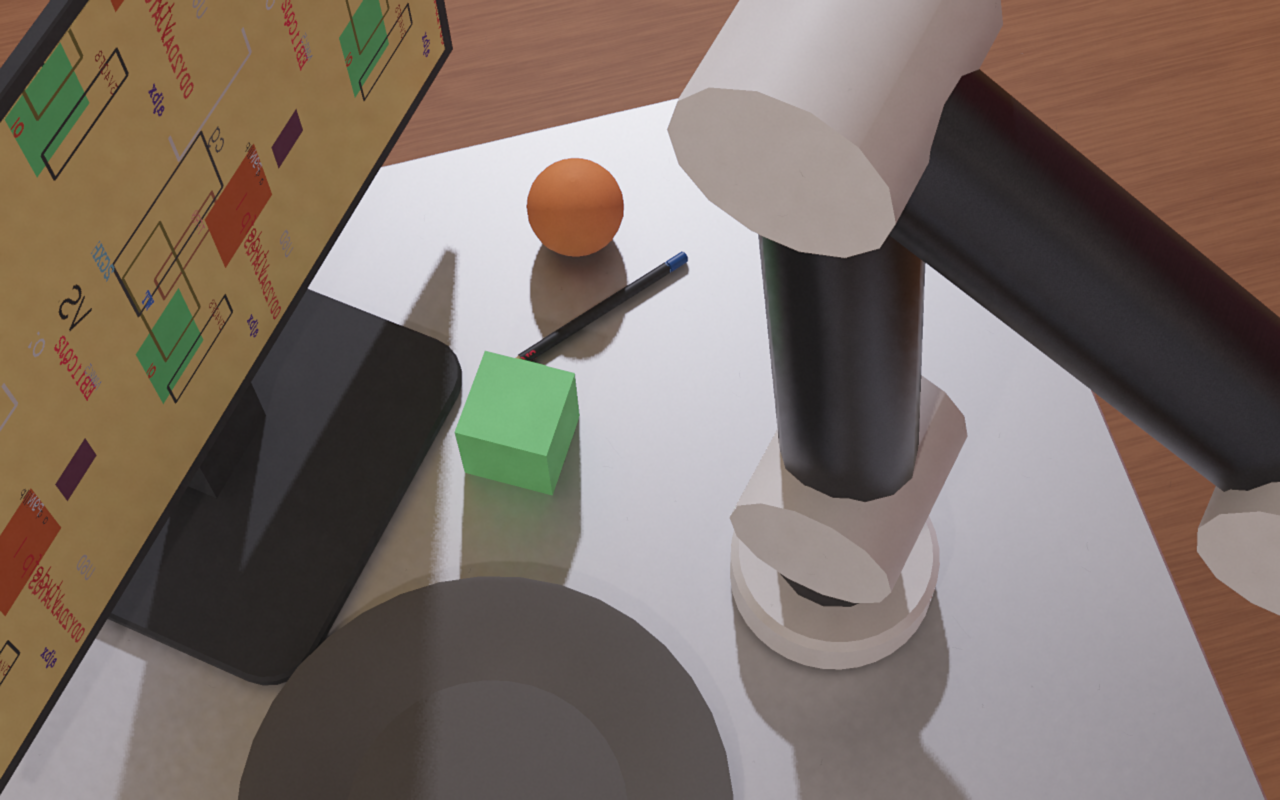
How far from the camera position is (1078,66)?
2.071m

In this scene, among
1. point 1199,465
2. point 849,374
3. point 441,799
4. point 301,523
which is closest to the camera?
point 1199,465

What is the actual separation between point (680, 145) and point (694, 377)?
1.434 ft

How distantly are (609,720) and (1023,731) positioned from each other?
0.700 ft

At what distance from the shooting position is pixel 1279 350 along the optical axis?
2.195 ft

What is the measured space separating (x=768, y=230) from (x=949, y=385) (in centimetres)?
43.0

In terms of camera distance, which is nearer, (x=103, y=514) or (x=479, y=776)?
(x=103, y=514)

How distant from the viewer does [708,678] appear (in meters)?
0.977

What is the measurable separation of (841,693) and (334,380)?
0.331m

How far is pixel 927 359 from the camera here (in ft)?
3.475

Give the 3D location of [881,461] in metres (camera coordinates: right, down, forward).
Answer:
(0.105, 0.027, 0.813)

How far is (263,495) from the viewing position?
1.019 meters

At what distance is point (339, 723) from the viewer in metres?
0.960

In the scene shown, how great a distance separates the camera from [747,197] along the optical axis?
2.079ft

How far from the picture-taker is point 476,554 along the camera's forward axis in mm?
1011

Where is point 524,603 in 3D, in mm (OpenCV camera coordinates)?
(-61, 107, 982)

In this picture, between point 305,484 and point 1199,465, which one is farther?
point 305,484
